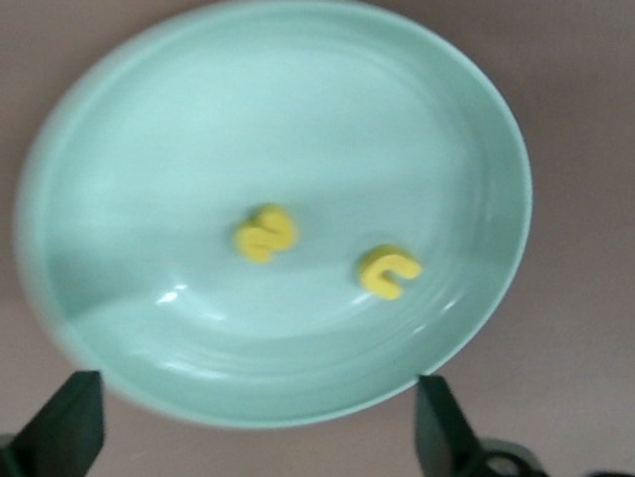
lateral delta fingertips to the blue plate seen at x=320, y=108
Roughly is fine.
Answer:
Right 19mm
